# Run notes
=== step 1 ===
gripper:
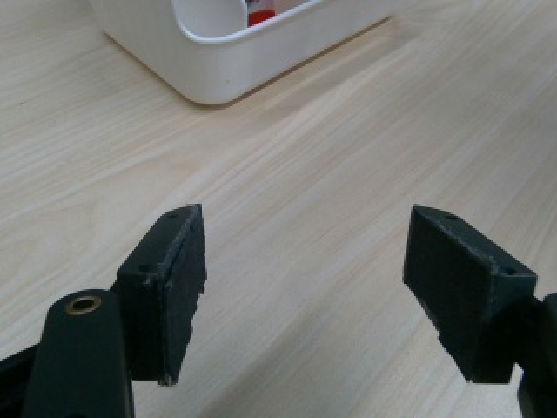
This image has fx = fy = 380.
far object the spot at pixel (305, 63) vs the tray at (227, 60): The spot at pixel (305, 63).
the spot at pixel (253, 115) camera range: 23.3 centimetres.
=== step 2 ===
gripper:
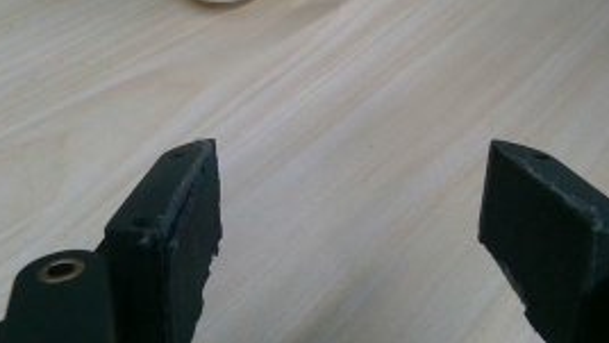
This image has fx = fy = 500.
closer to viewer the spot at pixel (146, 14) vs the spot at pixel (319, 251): The spot at pixel (319, 251).
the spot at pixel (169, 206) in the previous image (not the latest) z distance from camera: 18.9 centimetres.
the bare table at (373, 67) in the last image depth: 21.3 centimetres.
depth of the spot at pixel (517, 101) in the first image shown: 26.7 centimetres.
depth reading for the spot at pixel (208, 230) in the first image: 18.3 centimetres.
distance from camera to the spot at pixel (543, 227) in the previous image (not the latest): 20.4 centimetres.
